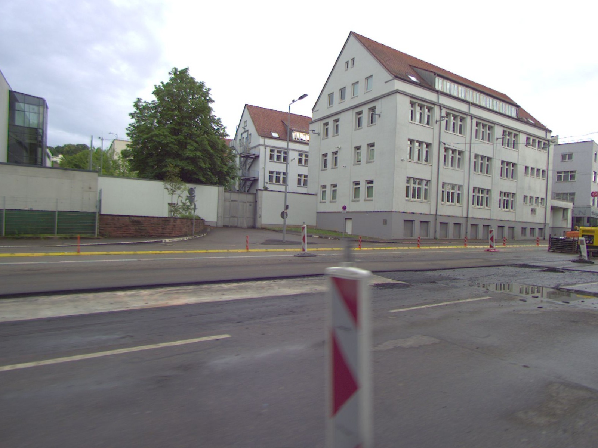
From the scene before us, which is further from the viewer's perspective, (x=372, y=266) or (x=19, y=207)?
(x=19, y=207)

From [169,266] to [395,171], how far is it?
30363 millimetres

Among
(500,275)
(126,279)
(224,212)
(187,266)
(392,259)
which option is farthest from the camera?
(224,212)

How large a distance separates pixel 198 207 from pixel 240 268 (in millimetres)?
30457

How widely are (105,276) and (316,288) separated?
15.8 feet

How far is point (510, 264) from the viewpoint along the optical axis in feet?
46.5

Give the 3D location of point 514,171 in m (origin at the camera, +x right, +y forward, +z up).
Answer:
(28.00, 49.12, 6.57)

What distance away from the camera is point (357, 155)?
41127 millimetres

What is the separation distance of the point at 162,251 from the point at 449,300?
1140 centimetres

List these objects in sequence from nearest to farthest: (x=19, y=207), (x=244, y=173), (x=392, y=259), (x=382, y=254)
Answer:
(x=392, y=259) → (x=382, y=254) → (x=19, y=207) → (x=244, y=173)

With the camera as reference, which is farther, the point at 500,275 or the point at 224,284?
the point at 500,275

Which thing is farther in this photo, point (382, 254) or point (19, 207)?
point (19, 207)

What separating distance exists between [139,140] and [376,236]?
26.3 meters

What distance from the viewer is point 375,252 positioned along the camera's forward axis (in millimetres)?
16462

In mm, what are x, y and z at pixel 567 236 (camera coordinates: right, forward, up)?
(16476, 23246, -737)

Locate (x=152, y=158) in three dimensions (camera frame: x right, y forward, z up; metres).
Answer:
(-15.31, 37.96, 6.56)

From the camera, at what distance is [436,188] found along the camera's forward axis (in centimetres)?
4020

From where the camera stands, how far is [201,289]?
7841 mm

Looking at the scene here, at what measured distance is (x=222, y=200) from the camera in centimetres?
4095

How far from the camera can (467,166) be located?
142 feet

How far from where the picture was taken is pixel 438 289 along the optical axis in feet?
28.1

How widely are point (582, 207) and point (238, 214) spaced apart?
6269cm

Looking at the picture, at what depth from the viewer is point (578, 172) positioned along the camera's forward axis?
2679 inches
